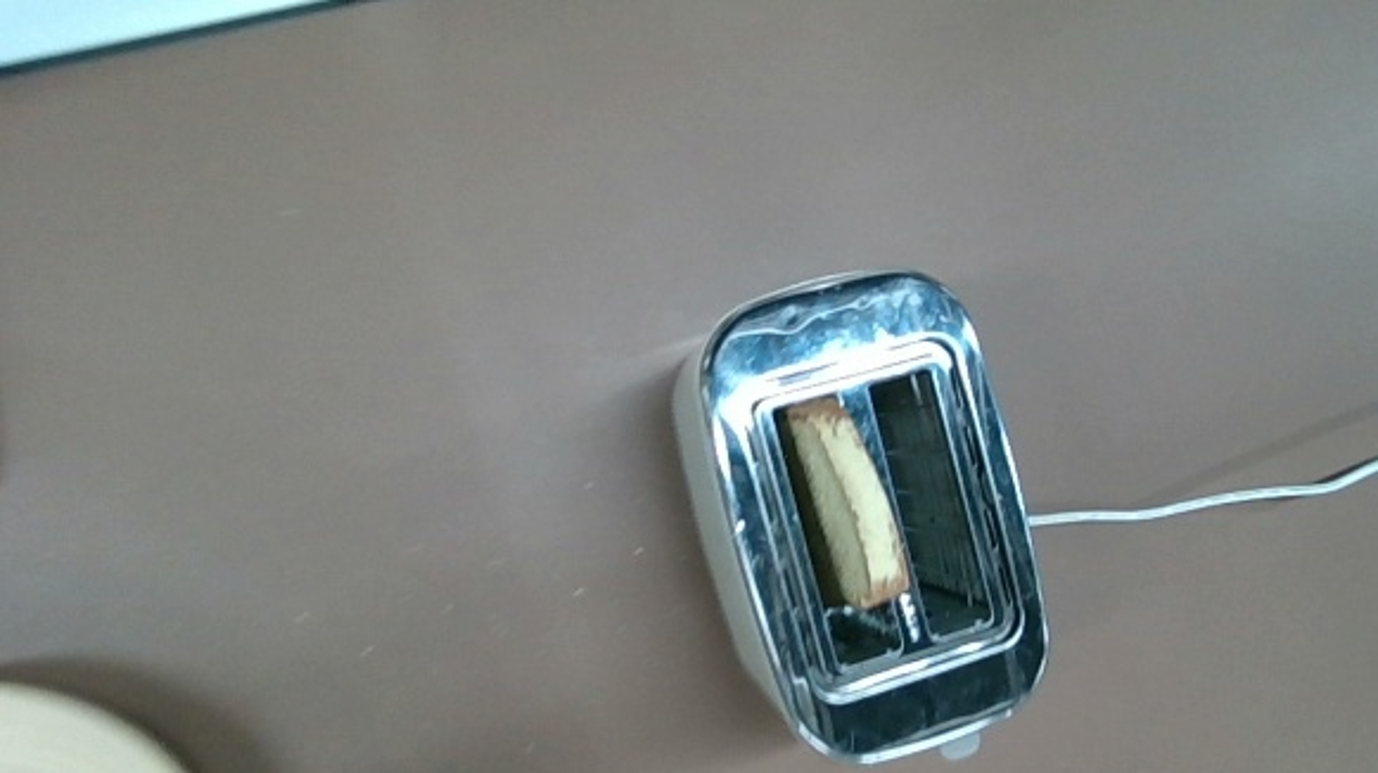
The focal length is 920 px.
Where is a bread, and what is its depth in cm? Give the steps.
Pixel: (840, 492)
Edge pixels: (818, 399), (872, 605)
Span in the image = √((872 − 818)² + (605 − 399)²) = 213 px
Physical span ≈ 10.5 cm
Distance = focal length × physical span ÷ span in the image = 920 × 10.5 ÷ 213 = 45.4 cm
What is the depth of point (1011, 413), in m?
0.672
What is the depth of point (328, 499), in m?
0.589
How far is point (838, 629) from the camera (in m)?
0.477
